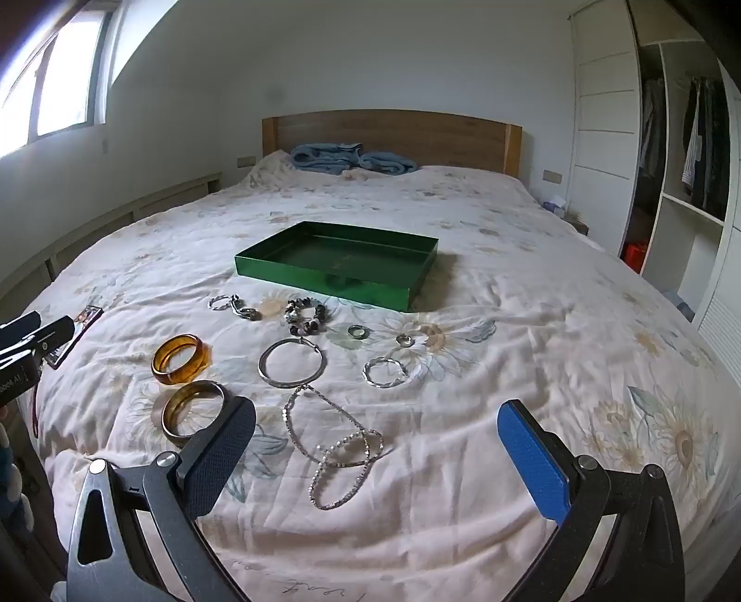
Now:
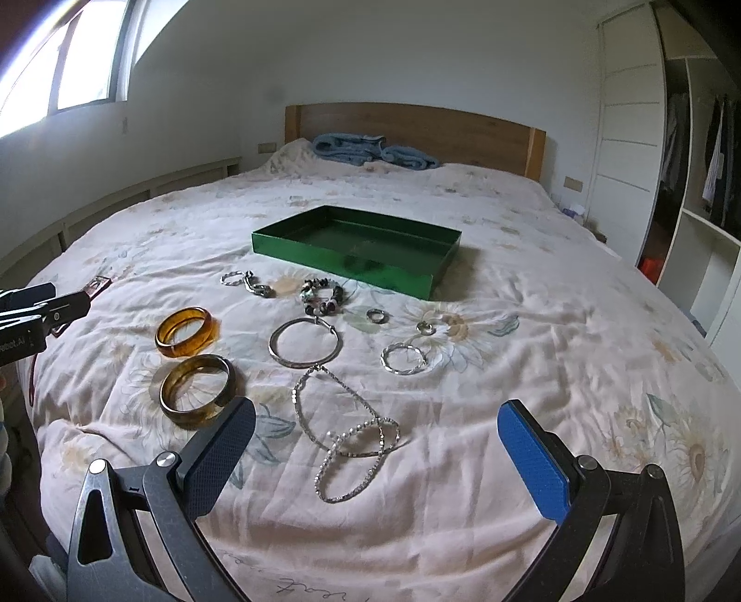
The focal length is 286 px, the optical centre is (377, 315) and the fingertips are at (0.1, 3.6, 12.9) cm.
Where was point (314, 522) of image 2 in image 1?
[312, 527]
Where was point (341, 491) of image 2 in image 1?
[333, 498]
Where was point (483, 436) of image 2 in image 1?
[462, 441]
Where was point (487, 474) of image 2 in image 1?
[467, 476]
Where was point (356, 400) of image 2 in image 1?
[342, 415]
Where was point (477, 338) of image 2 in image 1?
[455, 346]
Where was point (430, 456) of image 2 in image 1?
[413, 462]
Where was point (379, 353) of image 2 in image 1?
[362, 368]
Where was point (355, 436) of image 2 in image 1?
[342, 448]
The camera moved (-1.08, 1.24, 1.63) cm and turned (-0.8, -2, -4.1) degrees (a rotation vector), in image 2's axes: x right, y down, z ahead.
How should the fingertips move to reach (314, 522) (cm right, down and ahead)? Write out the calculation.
In image 1: (312, 527)
Lens distortion: too large to triangulate
Estimated depth ≈ 13.8 cm
Right of the camera ≈ -3.9 cm
Down from the camera ≈ 12.6 cm
Offset = (right, down, depth) - fingertips = (-3.9, 12.6, 13.8) - (0.1, 3.6, 12.9) = (-4.0, 9.0, 0.9) cm
Between the fingers? no
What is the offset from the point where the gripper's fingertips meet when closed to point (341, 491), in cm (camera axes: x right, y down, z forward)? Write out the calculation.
In image 1: (333, 498)
Lens distortion: too large to triangulate
Estimated depth ≈ 15.7 cm
Right of the camera ≈ -2.4 cm
Down from the camera ≈ 11.3 cm
Offset = (right, down, depth) - fingertips = (-2.4, 11.3, 15.7) - (0.1, 3.6, 12.9) = (-2.5, 7.7, 2.8) cm
Between the fingers? no
